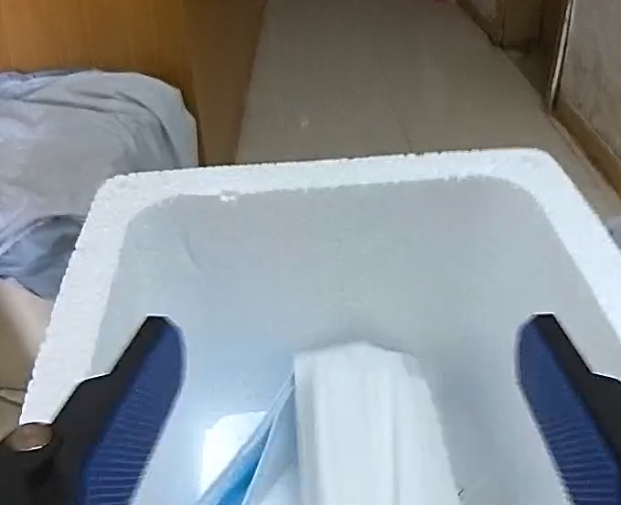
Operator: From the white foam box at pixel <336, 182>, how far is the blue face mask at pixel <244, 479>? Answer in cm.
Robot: 13.1
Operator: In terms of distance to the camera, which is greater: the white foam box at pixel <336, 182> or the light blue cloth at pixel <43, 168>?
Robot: light blue cloth
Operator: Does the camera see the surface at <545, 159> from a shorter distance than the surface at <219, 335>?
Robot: yes
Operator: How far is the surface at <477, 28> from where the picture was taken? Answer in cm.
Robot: 282.6
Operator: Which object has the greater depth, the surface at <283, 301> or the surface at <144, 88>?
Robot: surface at <144, 88>
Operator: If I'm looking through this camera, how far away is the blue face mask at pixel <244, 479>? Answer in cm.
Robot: 22.7
